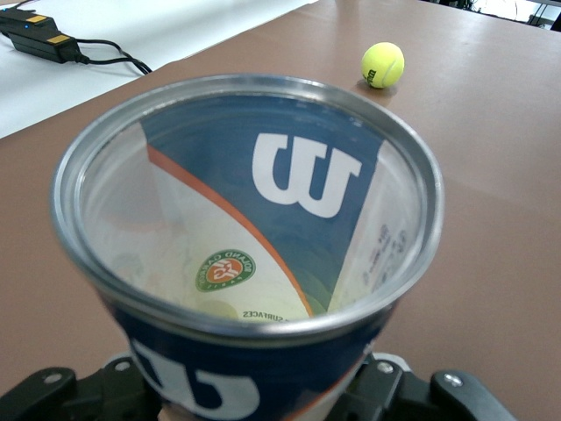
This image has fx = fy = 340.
In gripper coordinates, how is the can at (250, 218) offset from the fingertips (millimeters)?
left: 3, up: 62, back: 18

